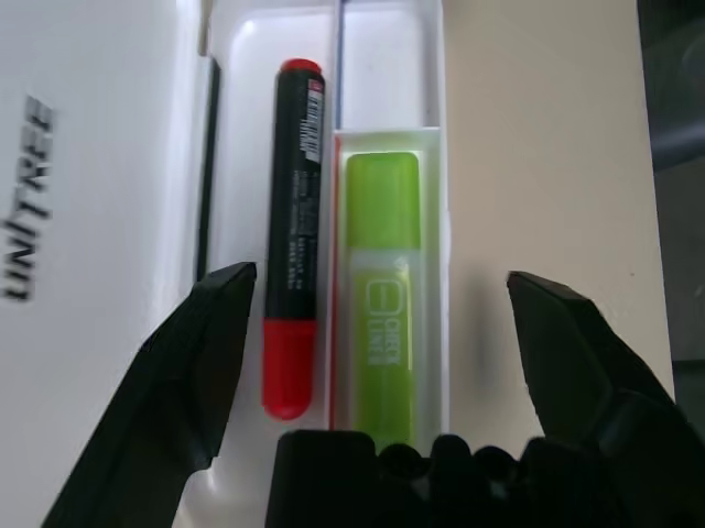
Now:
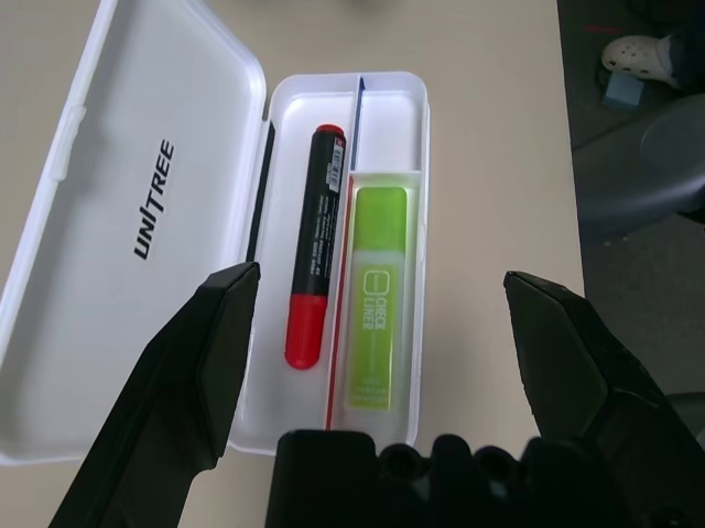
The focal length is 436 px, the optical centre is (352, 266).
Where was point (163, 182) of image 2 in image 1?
[42, 170]
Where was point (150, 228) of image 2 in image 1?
[27, 250]
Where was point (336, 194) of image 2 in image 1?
[317, 166]
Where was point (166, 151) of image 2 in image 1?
[39, 117]
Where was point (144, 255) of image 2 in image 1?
[23, 297]
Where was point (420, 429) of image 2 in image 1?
hidden
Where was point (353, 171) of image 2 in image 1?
[339, 129]
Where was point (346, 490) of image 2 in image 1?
on the gripper
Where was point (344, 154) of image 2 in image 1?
[324, 104]
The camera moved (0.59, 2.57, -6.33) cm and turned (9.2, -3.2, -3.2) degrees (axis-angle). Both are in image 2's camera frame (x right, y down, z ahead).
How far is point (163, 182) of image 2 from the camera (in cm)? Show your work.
Same point in image 1: (42, 170)
Lens distortion: small
With the camera's turn undone = (42, 170) rotated by (-9.2, 3.2, 3.2) degrees = (88, 228)
Disparity in x = 88 - 163 = -75 px
Pixels from centre = 88 - 352 = -264 px
Depth = (focal length * move right - pixels from centre * move ahead) / disparity = (436 * 0.59 - (-264) * (-6.33)) / (-75) = (257.24 - 1671.12) / (-75) = -1413.88 / (-75) = 18.9 cm
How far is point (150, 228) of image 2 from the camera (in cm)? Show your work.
Same point in image 1: (27, 250)
Lens distortion: small
With the camera's turn undone = (27, 250) rotated by (-9.2, 3.2, 3.2) degrees = (62, 303)
Disparity in x = 62 - 150 = -88 px
Pixels from centre = 62 - 352 = -290 px
Depth = (focal length * move right - pixels from centre * move ahead) / disparity = (436 * 0.59 - (-290) * (-6.33)) / (-88) = (257.24 - 1835.7) / (-88) = -1578.46 / (-88) = 17.9 cm
